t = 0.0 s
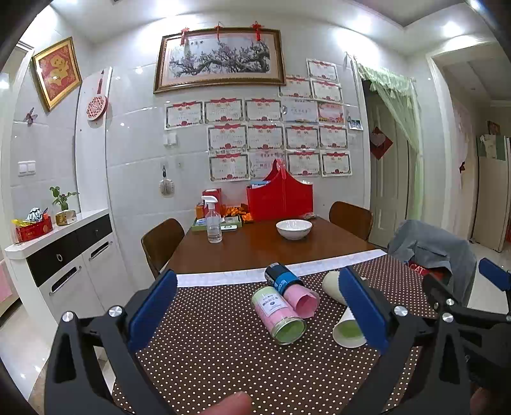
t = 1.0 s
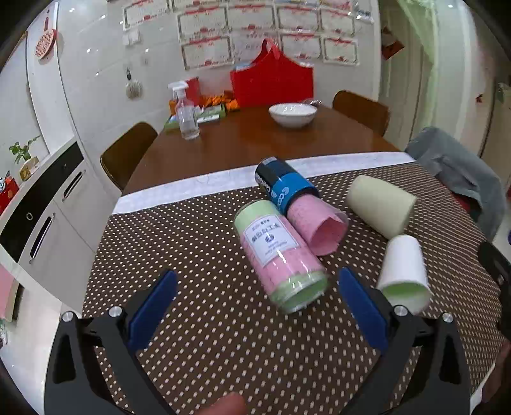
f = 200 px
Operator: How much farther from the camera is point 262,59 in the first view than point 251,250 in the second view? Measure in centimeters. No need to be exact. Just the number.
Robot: 93
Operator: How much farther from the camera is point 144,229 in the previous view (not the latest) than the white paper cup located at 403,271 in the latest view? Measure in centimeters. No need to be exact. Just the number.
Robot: 115
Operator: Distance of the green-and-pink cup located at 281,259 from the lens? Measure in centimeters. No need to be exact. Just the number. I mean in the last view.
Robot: 19
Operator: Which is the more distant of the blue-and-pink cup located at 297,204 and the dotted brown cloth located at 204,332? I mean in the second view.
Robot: blue-and-pink cup
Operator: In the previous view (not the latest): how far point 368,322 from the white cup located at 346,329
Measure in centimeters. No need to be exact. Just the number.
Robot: 32
